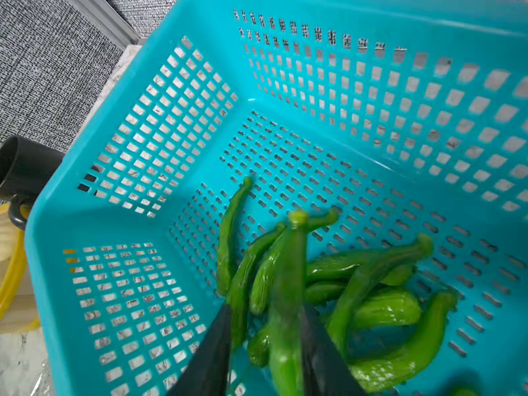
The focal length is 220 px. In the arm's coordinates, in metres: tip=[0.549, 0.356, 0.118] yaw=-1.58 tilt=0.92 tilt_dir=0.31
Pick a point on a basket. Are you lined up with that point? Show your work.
Basket: pixel (403, 103)
Spot straight below the gripper: (311, 306)
Offset right in the picture ≈ 0.079 m
Offset up in the picture ≈ 0.114 m
Picture right, in the arm's axes = (cos(yaw), sin(yaw)) = (cos(-1.58), sin(-1.58)) = (-0.009, -1.000)
Picture up, in the arm's axes = (-sin(yaw), cos(yaw)) = (1.000, -0.009)
Move = offset right × picture right + offset up × picture up = 0.079 × (-0.009, -1.000) + 0.114 × (1.000, -0.009) = (0.113, -0.080) m
New position = tip + move = (0.549, 0.356) + (0.113, -0.080) = (0.662, 0.276) m
Length of the move = √(0.113² + (-0.080)²) = 0.138 m
Lined up (within 0.02 m)? 0.138 ≥ 0.02, so no
